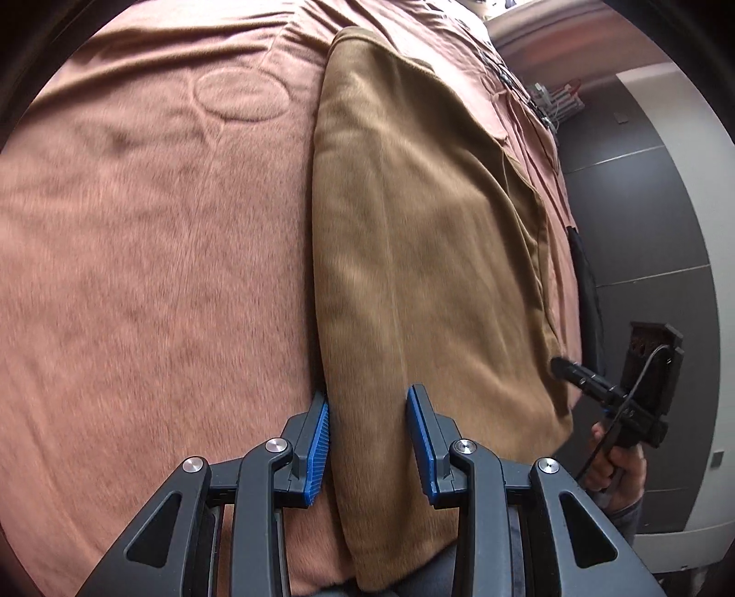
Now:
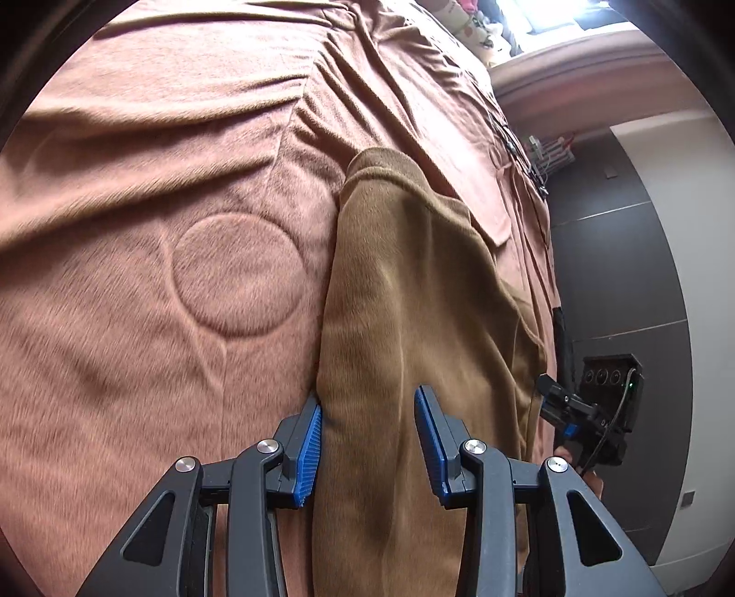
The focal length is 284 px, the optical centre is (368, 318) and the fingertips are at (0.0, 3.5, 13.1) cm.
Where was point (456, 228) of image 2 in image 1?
[420, 72]
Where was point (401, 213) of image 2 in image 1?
[370, 59]
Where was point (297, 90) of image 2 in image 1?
[285, 19]
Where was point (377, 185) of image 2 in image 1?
[350, 43]
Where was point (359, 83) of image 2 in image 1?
[339, 16]
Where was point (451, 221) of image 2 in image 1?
[414, 67]
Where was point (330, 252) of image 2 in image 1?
[312, 93]
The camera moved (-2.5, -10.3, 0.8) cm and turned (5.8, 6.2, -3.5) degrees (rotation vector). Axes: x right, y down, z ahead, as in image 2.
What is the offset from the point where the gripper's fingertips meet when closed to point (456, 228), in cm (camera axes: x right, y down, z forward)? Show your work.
Same point in image 1: (420, 72)
Lens distortion: too large to triangulate
Depth ≈ 14.3 cm
Right of the camera ≈ 4.8 cm
Down from the camera ≈ -4.9 cm
Offset = (right, down, depth) − fingertips = (4.8, -4.9, 14.3) − (0.0, 3.5, 13.1) = (4.8, -8.4, 1.2) cm
Between the fingers? no
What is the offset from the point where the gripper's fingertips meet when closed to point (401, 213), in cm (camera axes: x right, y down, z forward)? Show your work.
Same point in image 1: (370, 59)
Lens distortion: too large to triangulate
Depth ≈ 12.4 cm
Right of the camera ≈ 1.5 cm
Down from the camera ≈ -4.8 cm
Offset = (right, down, depth) − fingertips = (1.5, -4.8, 12.4) − (0.0, 3.5, 13.1) = (1.5, -8.3, -0.7) cm
Between the fingers? no
